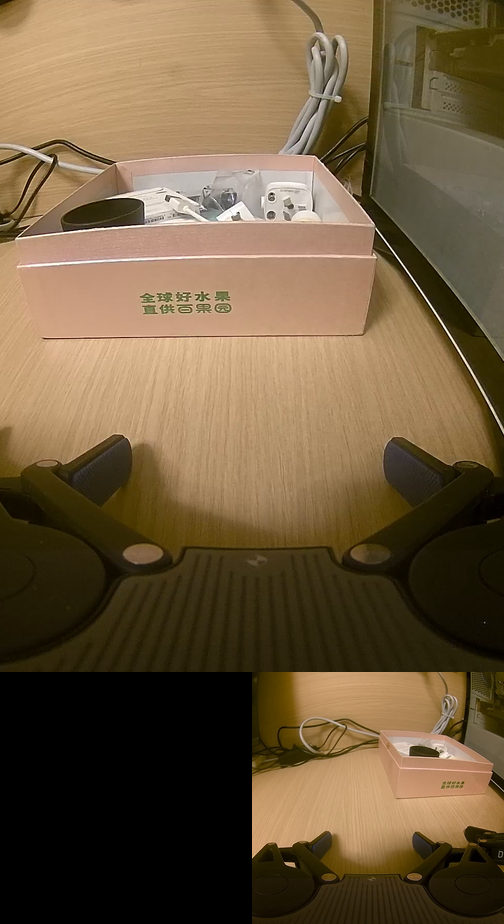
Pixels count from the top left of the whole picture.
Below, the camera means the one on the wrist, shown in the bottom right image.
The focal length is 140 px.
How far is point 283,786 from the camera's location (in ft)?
0.825

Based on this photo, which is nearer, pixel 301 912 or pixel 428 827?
pixel 301 912

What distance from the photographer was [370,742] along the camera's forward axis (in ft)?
1.318

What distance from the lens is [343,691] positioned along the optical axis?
303 mm

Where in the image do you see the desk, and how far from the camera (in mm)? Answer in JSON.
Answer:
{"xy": [352, 798], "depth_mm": 228}

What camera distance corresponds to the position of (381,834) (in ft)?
0.576

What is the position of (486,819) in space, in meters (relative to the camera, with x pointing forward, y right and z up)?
(0.193, 0.186, -0.035)

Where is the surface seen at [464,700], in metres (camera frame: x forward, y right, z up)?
(0.322, 0.284, 0.315)

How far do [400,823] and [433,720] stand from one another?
14.19 inches

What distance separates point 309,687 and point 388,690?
0.220 meters

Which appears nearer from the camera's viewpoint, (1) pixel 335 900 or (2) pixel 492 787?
(1) pixel 335 900

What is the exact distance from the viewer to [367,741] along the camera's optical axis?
0.395 meters

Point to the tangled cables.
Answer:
(313,749)

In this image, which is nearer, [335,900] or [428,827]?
[335,900]

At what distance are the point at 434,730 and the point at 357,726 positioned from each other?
0.222 meters

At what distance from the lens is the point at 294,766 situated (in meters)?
0.319

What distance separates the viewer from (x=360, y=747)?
405mm

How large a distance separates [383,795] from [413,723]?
281 mm

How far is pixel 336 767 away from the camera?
0.310 metres
